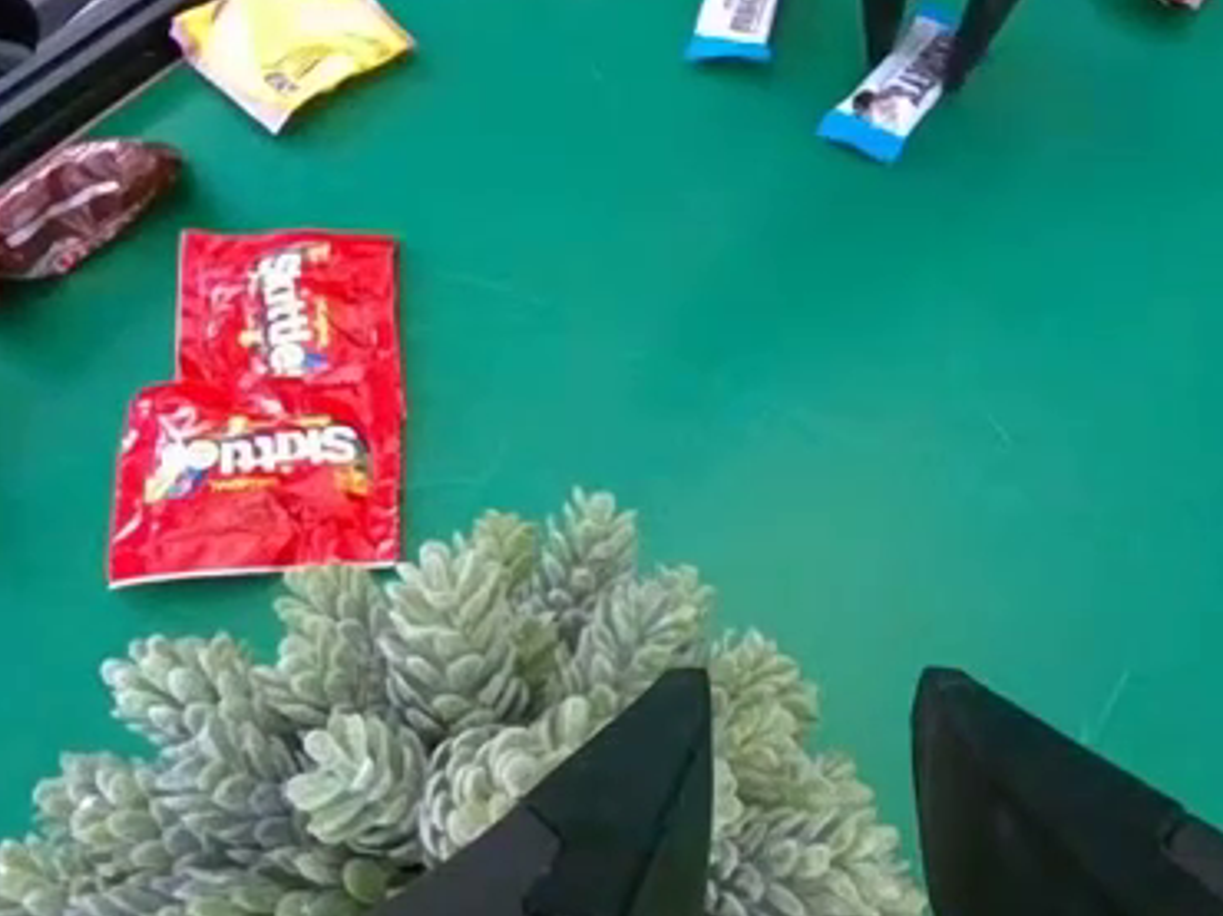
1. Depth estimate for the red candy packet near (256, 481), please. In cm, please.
Around 31.8 cm.
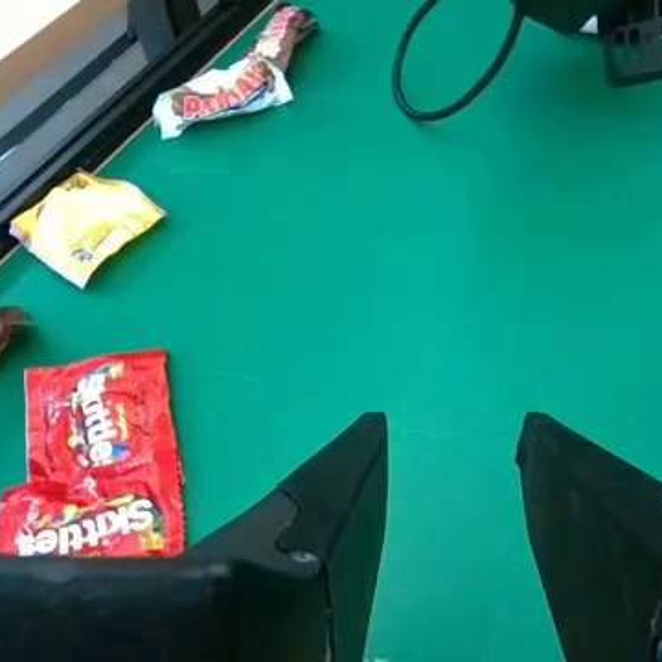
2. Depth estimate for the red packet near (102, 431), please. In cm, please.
Around 29.4 cm.
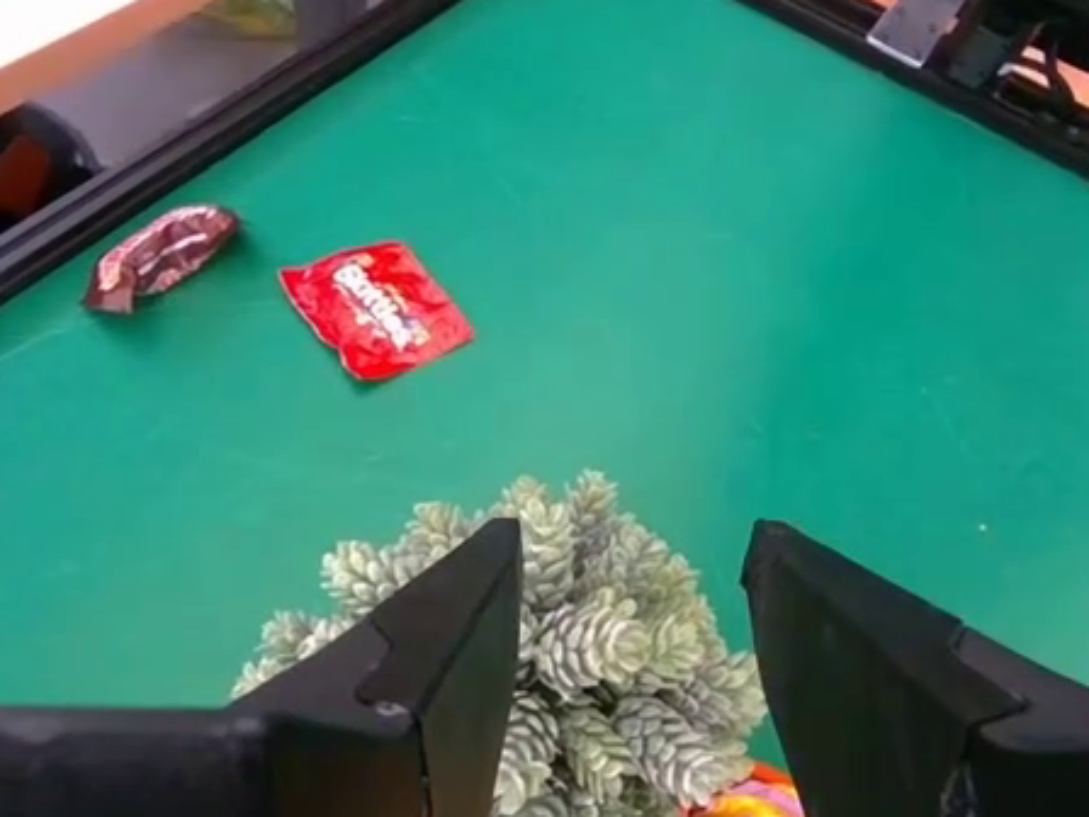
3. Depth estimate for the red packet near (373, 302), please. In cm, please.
Around 42.2 cm.
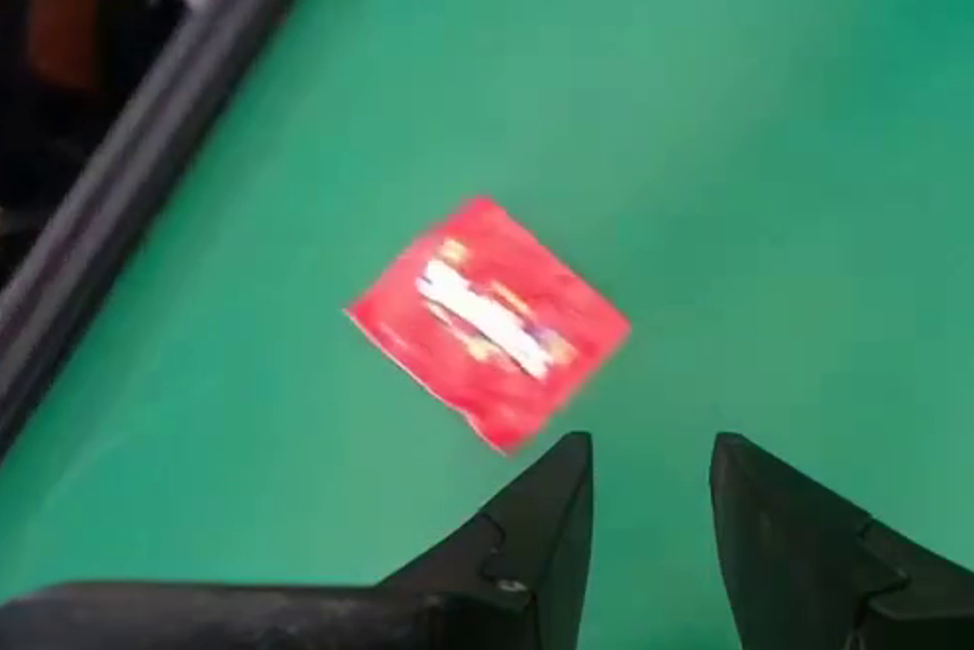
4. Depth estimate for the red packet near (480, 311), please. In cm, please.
Around 24.9 cm.
